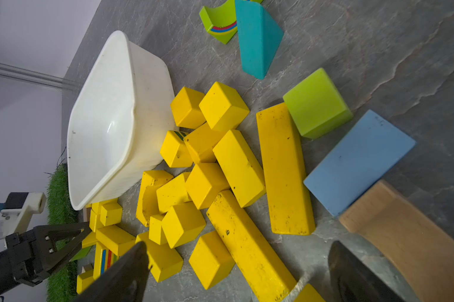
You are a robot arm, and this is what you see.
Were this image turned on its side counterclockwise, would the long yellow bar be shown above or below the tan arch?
below
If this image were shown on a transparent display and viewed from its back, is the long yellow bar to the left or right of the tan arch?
right
